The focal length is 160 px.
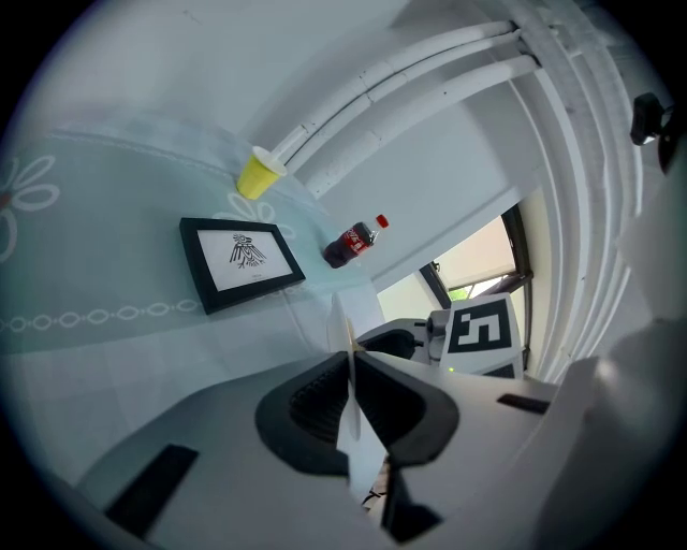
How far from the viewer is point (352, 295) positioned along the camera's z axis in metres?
0.388

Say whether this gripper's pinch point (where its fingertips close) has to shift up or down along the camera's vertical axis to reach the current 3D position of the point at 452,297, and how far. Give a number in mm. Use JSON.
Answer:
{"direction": "down", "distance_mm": 185}

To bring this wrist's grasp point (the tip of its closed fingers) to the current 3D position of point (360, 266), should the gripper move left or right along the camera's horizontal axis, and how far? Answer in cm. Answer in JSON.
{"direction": "right", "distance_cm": 4.4}

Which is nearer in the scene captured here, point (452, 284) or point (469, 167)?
point (469, 167)

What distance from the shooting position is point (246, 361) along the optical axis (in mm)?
135

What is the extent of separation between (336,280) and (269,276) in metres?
0.179

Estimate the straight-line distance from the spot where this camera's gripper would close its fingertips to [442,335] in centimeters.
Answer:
11.1

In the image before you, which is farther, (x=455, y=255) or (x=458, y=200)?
(x=455, y=255)

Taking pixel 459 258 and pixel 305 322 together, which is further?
pixel 459 258

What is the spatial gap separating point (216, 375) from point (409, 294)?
1.437 metres

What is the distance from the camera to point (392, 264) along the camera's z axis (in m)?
0.912

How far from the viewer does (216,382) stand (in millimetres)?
102

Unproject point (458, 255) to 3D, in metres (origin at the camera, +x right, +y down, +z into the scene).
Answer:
(1.081, -0.191, 1.350)

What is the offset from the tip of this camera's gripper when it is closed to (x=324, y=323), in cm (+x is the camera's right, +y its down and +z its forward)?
(-4.1, 2.6, 14.8)

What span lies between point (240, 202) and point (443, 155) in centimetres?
83.6

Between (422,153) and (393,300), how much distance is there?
3.740 feet

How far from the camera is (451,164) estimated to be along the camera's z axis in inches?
23.37

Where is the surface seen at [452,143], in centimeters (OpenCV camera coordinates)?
(49.4, -60.6, 54.0)

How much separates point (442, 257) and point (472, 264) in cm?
33.9

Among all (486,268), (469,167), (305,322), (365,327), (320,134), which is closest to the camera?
(305,322)

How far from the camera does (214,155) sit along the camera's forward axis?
22.6 centimetres

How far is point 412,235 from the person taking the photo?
2.646 feet

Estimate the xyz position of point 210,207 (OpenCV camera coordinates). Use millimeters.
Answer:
(-191, -96, 183)

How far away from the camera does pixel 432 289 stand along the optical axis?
4.239ft

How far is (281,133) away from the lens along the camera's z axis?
54.4 centimetres

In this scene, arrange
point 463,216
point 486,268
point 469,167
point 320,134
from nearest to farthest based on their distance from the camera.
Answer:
1. point 320,134
2. point 469,167
3. point 463,216
4. point 486,268

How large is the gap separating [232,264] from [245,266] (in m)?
0.016
